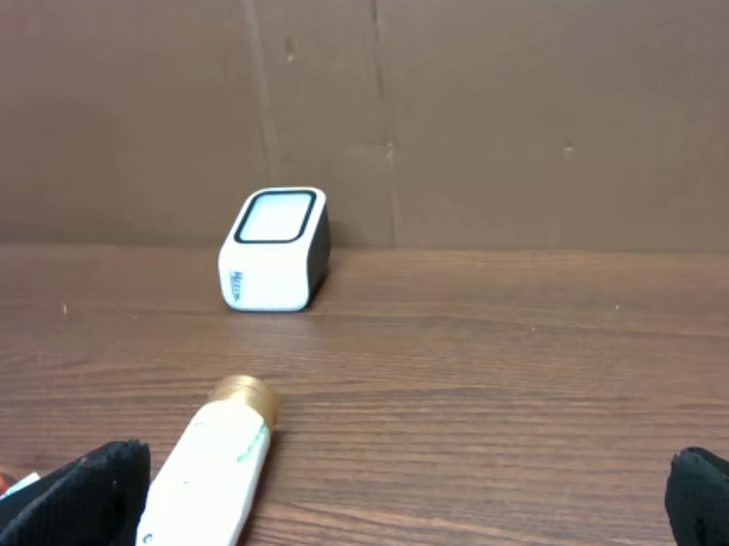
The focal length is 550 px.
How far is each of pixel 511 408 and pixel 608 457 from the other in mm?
73

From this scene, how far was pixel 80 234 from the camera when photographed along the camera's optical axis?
81.3cm

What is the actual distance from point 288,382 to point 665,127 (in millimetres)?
439

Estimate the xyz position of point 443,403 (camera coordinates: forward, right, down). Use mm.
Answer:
(394, 58, 94)

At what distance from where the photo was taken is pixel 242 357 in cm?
48.3

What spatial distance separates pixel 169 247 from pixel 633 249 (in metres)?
0.579

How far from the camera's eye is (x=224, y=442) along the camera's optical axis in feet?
1.077

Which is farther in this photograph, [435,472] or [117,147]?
[117,147]

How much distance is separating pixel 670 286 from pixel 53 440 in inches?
21.31

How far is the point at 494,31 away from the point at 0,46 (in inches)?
24.10

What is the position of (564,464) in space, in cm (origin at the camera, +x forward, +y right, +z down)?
(32.9, 12.3, 11.8)

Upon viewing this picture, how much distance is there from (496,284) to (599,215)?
0.146 metres

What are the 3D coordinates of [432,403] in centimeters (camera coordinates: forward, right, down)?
(39.6, 5.0, 9.5)

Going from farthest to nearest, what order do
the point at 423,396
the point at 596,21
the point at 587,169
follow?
the point at 587,169 → the point at 596,21 → the point at 423,396

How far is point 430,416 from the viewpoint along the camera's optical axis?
0.383 metres

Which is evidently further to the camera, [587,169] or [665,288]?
[587,169]

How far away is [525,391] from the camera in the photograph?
396 millimetres

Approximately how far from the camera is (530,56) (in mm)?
536

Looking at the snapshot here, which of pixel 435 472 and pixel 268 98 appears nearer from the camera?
pixel 435 472

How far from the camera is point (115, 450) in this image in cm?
9.1

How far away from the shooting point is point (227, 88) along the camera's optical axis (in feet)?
2.125

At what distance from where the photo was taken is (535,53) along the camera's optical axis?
20.97 inches

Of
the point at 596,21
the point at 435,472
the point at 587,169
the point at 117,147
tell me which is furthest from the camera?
the point at 117,147
